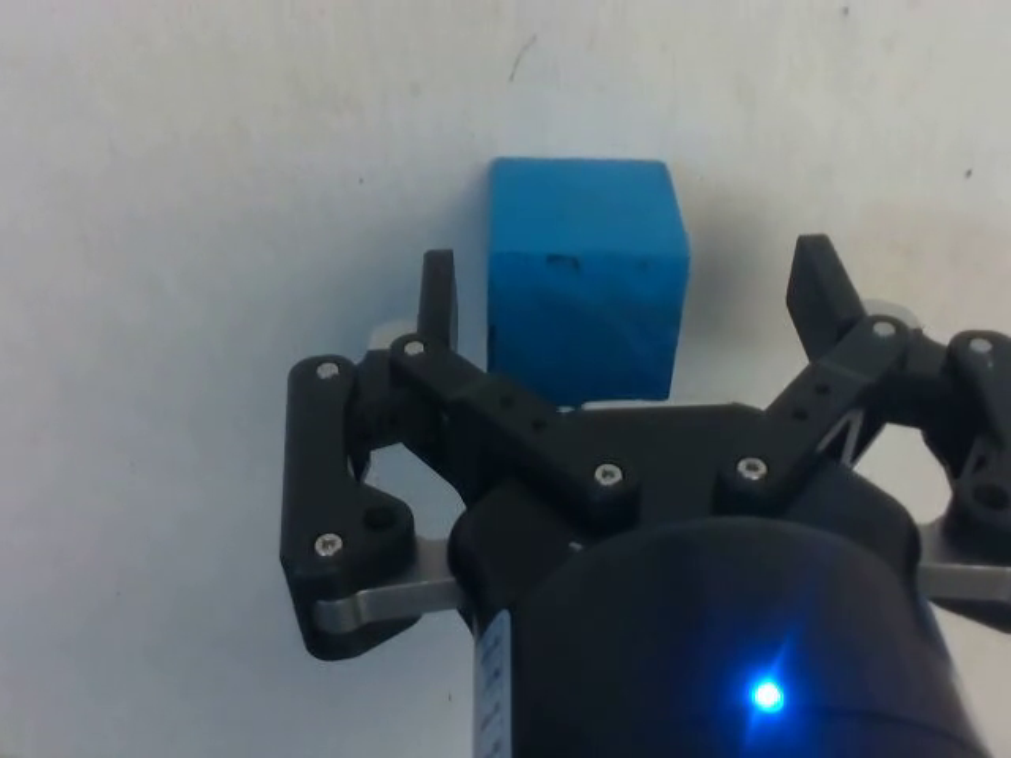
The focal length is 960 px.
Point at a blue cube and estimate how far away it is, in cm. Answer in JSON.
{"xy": [588, 264], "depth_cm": 23.1}
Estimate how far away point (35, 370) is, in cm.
32.0
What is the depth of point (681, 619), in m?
0.11
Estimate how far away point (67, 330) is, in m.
0.31
